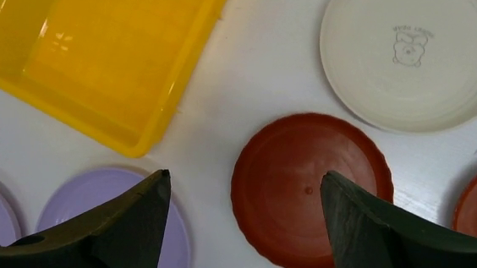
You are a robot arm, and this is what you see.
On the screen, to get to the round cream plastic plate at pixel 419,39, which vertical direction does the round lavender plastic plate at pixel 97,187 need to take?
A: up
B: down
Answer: A
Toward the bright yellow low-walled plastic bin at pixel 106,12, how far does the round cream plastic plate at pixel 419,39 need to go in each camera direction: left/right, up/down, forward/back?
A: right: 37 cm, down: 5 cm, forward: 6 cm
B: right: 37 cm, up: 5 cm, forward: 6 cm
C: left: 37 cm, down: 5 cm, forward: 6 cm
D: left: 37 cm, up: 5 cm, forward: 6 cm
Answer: D
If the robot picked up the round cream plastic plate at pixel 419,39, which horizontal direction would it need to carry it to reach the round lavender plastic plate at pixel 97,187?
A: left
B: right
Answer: A
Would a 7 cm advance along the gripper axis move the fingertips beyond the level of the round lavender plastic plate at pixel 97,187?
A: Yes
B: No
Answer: B
